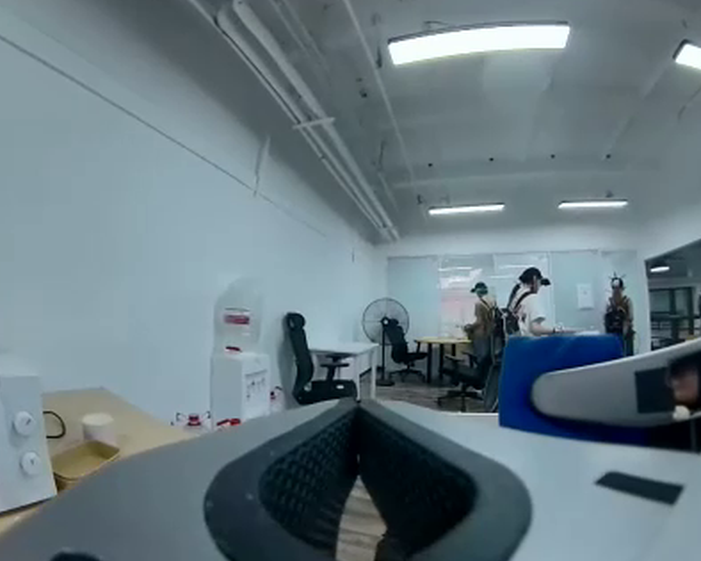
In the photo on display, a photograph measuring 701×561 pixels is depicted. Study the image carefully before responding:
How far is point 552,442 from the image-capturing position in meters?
0.062

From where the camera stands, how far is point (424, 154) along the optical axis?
390.5cm

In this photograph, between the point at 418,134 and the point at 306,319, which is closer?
the point at 306,319

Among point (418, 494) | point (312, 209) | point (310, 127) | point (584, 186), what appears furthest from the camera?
point (584, 186)

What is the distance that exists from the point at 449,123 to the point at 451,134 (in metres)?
0.216

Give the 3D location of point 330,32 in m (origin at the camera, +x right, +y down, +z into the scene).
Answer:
(-0.202, -2.312, 1.946)

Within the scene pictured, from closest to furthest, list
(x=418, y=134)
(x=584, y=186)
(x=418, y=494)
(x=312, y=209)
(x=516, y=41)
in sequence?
1. (x=418, y=494)
2. (x=516, y=41)
3. (x=312, y=209)
4. (x=418, y=134)
5. (x=584, y=186)

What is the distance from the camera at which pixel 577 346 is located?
0.133 m

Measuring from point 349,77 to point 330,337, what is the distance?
124.09 inches

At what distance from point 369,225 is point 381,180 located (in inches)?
43.69

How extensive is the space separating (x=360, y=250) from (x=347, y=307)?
1.111 metres

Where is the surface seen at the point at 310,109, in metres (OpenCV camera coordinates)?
(-0.346, -1.448, 2.020)

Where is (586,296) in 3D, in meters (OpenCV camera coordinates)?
(4.354, 0.351, 4.024)

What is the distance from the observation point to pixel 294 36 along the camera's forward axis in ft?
5.476

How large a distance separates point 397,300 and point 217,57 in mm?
4633

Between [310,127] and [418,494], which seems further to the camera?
[310,127]

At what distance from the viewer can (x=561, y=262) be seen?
4265mm

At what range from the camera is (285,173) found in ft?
8.681

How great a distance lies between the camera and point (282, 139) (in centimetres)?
257.2

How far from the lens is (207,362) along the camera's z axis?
169.9cm

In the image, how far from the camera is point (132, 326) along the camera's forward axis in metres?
1.225

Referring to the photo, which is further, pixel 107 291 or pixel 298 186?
pixel 298 186

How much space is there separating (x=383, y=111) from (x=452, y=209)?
2092 millimetres
